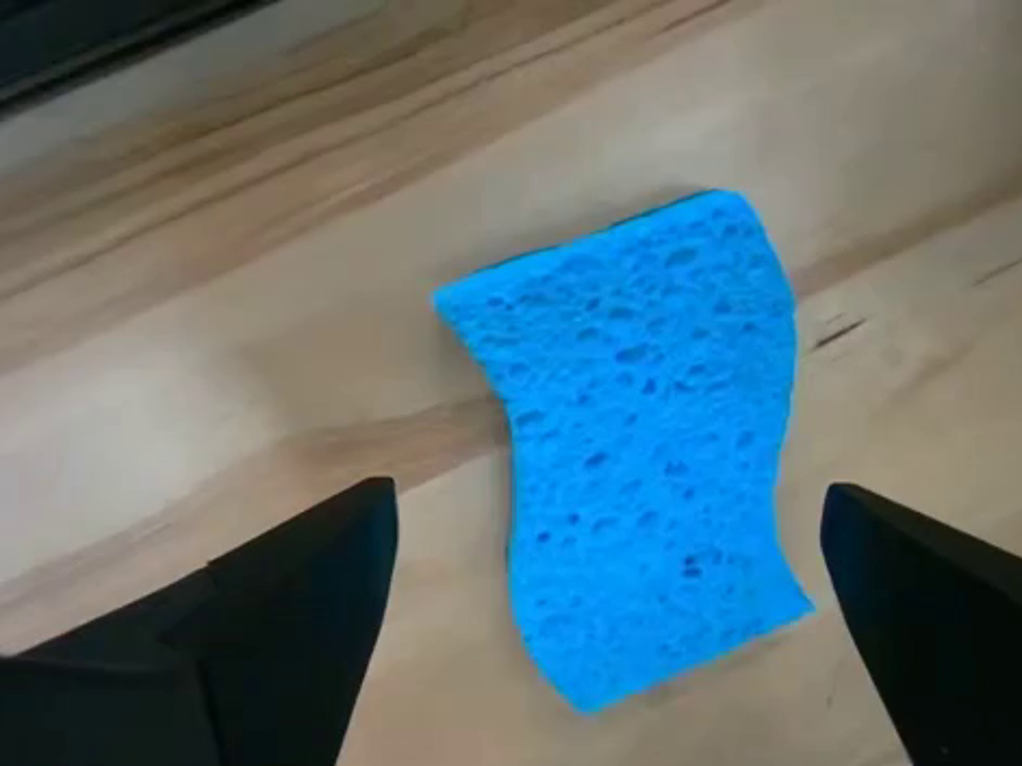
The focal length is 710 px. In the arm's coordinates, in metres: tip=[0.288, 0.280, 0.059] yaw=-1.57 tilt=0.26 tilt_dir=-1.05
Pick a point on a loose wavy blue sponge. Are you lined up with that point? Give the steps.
Loose wavy blue sponge: at (645, 435)
Where the gripper would land: (574, 457)
Error right in the image ≈ 0.015 m
Error up in the image ≈ 0.003 m
Image right, in the arm's axes = (cos(yaw), sin(yaw)) = (cos(-1.57), sin(-1.57)) = (0.001, -1.000)
Image up, in the arm's axes = (-sin(yaw), cos(yaw)) = (1.000, 0.001)
Move = error right × image right + error up × image up = 0.015 × (0.001, -1.000) + 0.003 × (1.000, 0.001) = (0.003, -0.015) m
Goal = tip + move = (0.288, 0.280) + (0.003, -0.015) = (0.291, 0.265) m
Distance to move = √(0.003² + (-0.015)²) = 0.015 m
Lined up (within 0.02 m)? 0.015 < 0.02, so yes
